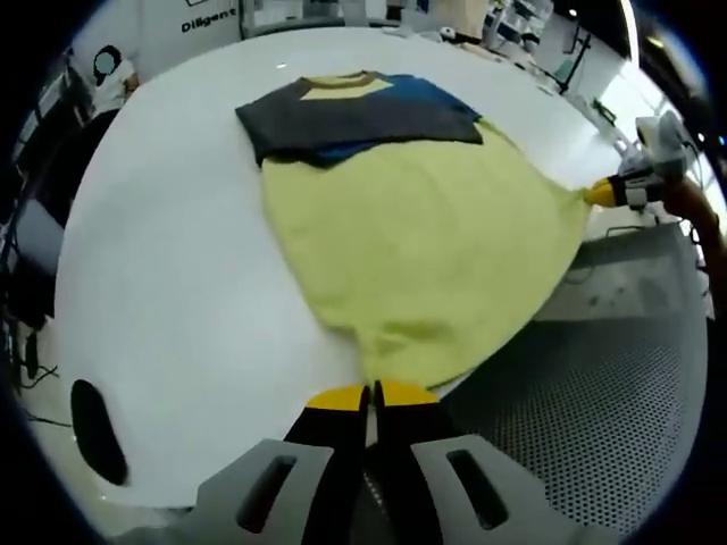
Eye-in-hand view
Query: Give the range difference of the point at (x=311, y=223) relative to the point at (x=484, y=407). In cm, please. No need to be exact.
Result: Approx. 4 cm.
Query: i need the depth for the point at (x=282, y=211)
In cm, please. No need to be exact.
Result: Approx. 18 cm.
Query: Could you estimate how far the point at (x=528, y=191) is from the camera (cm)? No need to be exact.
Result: Approx. 24 cm.
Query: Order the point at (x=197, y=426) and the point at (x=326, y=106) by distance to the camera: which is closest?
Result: The point at (x=197, y=426).
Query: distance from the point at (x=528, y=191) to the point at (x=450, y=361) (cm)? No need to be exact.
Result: Approx. 24 cm.
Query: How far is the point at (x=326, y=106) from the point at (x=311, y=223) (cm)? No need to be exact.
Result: Approx. 19 cm.
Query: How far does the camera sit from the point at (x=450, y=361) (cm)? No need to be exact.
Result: Approx. 14 cm.
